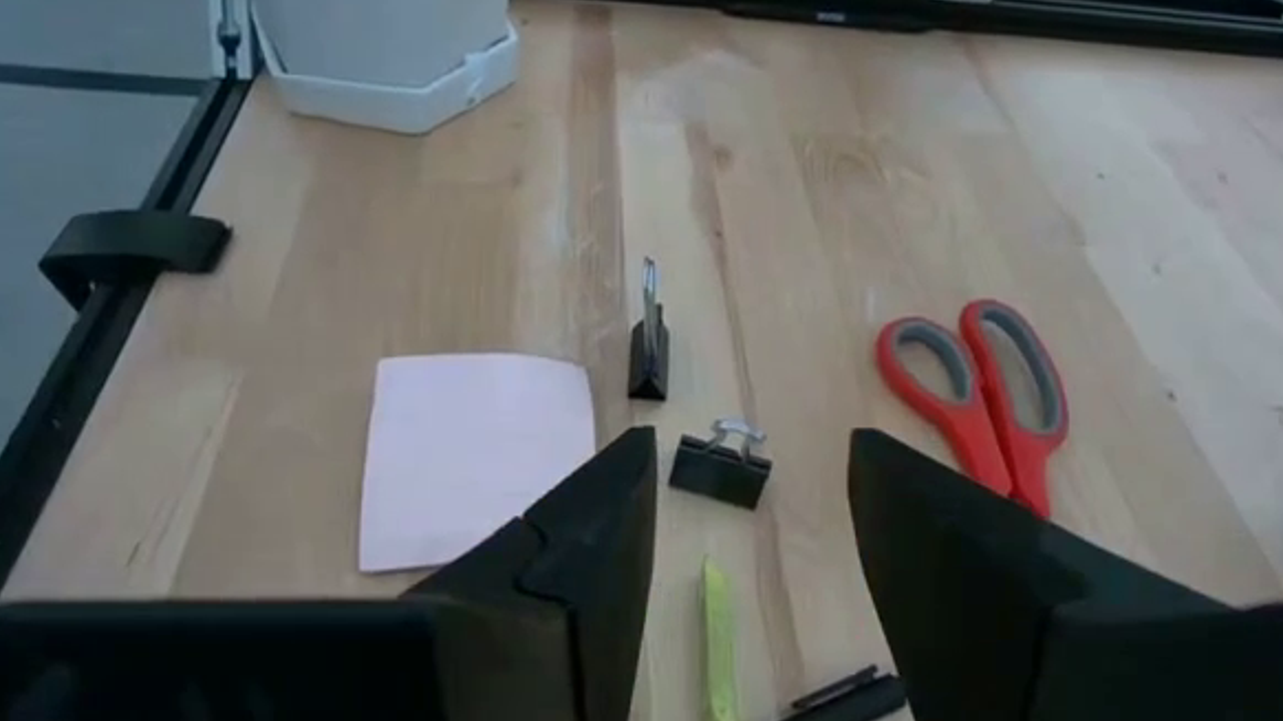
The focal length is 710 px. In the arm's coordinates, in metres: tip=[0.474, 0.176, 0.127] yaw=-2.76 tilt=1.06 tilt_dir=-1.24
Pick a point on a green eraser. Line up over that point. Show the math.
Green eraser: pixel (719, 673)
Spot straight below the gripper: (678, 681)
Gap right in the image ≈ 0.013 m
Gap up in the image ≈ 0.002 m
Image right, in the arm's axes = (cos(yaw), sin(yaw)) = (cos(-2.76), sin(-2.76)) = (-0.928, -0.372)
Image up, in the arm's axes = (-sin(yaw), cos(yaw)) = (0.372, -0.928)
Move = gap right × image right + gap up × image up = 0.013 × (-0.928, -0.372) + 0.002 × (0.372, -0.928) = (-0.011, -0.007) m
Goal = tip + move = (0.474, 0.176) + (-0.011, -0.007) = (0.463, 0.169) m
Length of the move = √((-0.011)² + (-0.007)²) = 0.013 m
Lined up already (within 0.02 m)? 0.013 < 0.02, so yes
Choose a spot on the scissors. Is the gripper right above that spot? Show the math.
Scissors: pixel (1004, 450)
Spot straight below the gripper: (678, 681)
Gap right in the image ≈ 0.125 m
Gap up in the image ≈ 0.084 m
Image right, in the arm's axes = (cos(yaw), sin(yaw)) = (cos(-2.76), sin(-2.76)) = (-0.928, -0.372)
Image up, in the arm's axes = (-sin(yaw), cos(yaw)) = (0.372, -0.928)
Move = gap right × image right + gap up × image up = 0.125 × (-0.928, -0.372) + 0.084 × (0.372, -0.928) = (-0.085, -0.124) m
Goal = tip + move = (0.474, 0.176) + (-0.085, -0.124) = (0.389, 0.052) m
Length of the move = √((-0.085)² + (-0.124)²) = 0.150 m
Lined up (within 0.02 m)? 0.150 ≥ 0.02, so no
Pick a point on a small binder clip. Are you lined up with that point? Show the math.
Small binder clip: pixel (719, 472)
Spot straight below the gripper: (678, 681)
Gap right in the image ≈ 0.013 m
Gap up in the image ≈ 0.064 m
Image right, in the arm's axes = (cos(yaw), sin(yaw)) = (cos(-2.76), sin(-2.76)) = (-0.928, -0.372)
Image up, in the arm's axes = (-sin(yaw), cos(yaw)) = (0.372, -0.928)
Move = gap right × image right + gap up × image up = 0.013 × (-0.928, -0.372) + 0.064 × (0.372, -0.928) = (0.012, -0.064) m
Goal = tip + move = (0.474, 0.176) + (0.012, -0.064) = (0.486, 0.112) m
Length of the move = √(0.012² + (-0.064)²) = 0.065 m
Lined up (within 0.02 m)? 0.065 ≥ 0.02, so no
